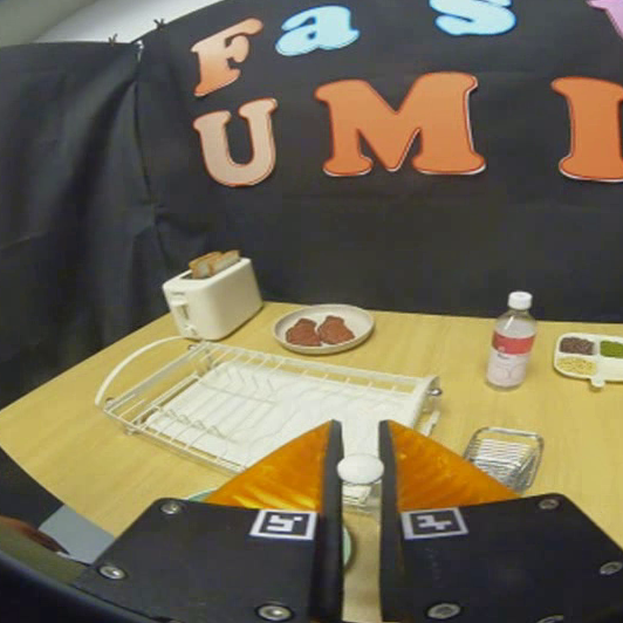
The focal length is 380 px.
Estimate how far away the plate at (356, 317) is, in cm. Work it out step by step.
Actual size ≈ 20.6 cm
Edges: (273, 329), (372, 329)
Size in the image = 372 − 273 = 99 px
Depth = focal length × actual size / size in the image = 380 × 20.6 / 99 = 79.1 cm
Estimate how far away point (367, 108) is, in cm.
71.7
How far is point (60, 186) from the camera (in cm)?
87.8
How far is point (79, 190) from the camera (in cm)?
93.1
